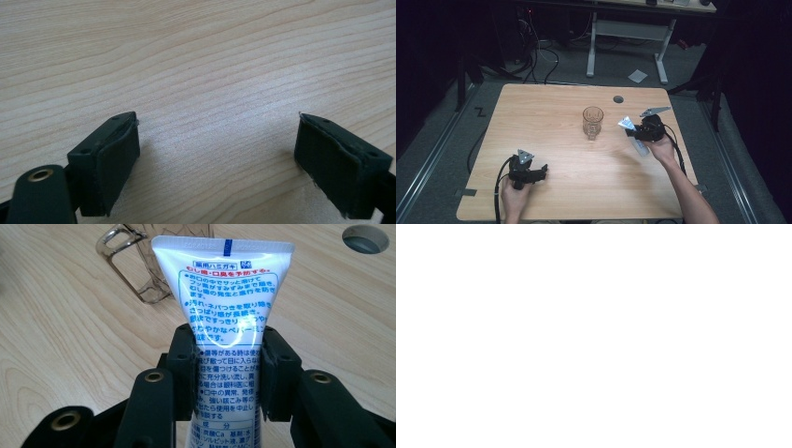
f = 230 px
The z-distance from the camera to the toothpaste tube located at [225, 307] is 8.7 centimeters.
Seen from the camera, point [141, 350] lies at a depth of 22.4 centimeters.
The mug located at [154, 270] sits 21.0 centimeters from the camera.
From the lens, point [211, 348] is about 8.7 centimeters away.
